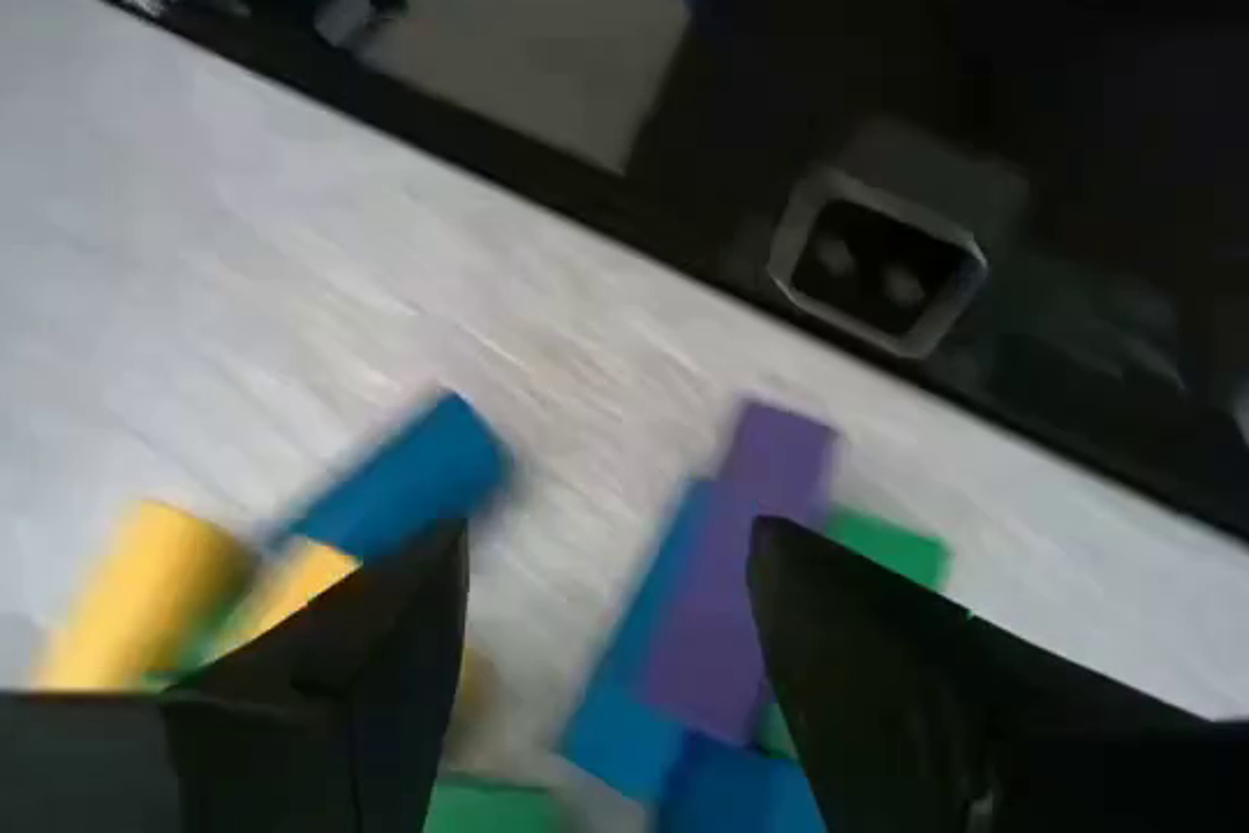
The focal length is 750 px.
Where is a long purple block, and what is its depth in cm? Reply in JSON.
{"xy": [704, 681], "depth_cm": 15.7}
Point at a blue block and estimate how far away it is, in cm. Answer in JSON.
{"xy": [621, 739], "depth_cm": 16.4}
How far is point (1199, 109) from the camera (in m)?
0.238
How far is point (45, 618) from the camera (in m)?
0.208
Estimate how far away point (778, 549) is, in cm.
9.2
